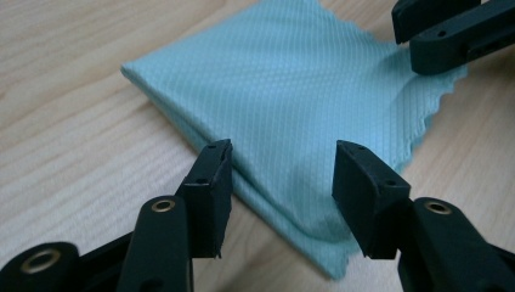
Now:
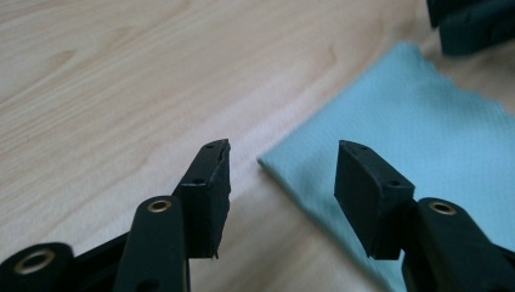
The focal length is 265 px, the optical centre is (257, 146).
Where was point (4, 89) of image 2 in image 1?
out of view
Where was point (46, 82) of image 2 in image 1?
out of view
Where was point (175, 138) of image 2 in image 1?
[41, 74]
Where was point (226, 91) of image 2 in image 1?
[105, 31]
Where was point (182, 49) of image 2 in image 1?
out of view
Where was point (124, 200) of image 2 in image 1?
out of view
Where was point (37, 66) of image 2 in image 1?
out of view
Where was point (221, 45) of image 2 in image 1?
out of view
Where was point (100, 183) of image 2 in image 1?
out of view
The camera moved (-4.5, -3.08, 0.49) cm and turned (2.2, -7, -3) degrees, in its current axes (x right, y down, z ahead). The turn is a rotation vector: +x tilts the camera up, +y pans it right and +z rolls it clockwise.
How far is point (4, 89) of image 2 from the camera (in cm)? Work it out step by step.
Same point in image 1: out of view, so can't triangulate
Estimated depth ≈ 14.6 cm
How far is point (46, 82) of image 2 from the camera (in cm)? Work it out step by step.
Same point in image 1: out of view, so can't triangulate
Estimated depth ≈ 15.0 cm
